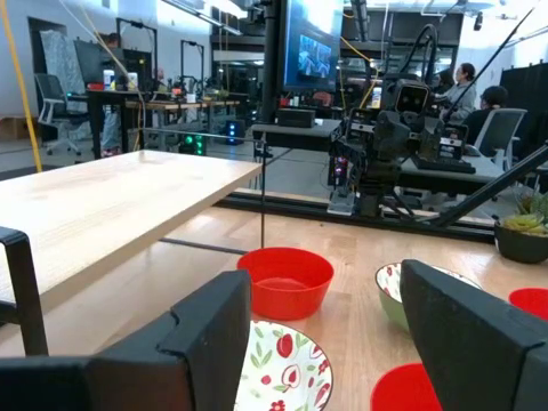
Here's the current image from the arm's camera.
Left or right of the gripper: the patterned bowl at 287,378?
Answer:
Left
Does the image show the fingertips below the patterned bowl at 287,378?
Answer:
No
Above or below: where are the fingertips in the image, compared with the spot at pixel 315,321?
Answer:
Above
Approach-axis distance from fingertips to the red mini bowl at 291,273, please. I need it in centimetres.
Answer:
33.9 cm
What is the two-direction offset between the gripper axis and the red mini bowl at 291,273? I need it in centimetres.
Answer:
Left by 0.7 cm and down by 19.3 cm
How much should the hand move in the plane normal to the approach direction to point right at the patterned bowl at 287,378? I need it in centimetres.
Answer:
Left by 1.2 cm and down by 18.3 cm
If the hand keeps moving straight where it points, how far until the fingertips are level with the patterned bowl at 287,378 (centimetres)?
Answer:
14.6 cm
